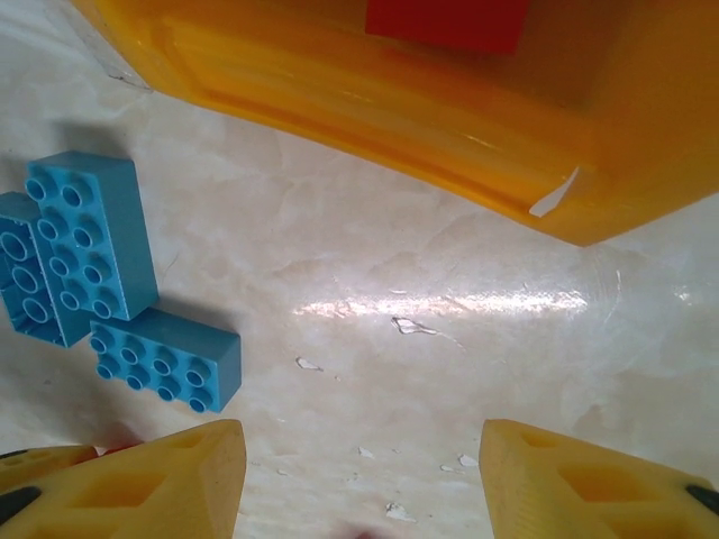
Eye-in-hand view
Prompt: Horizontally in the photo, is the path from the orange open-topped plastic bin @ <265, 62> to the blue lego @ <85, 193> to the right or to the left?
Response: Left

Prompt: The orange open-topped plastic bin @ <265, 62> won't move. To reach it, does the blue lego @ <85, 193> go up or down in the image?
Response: Up

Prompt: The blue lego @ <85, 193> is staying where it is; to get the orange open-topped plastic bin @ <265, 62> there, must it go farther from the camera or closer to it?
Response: Farther

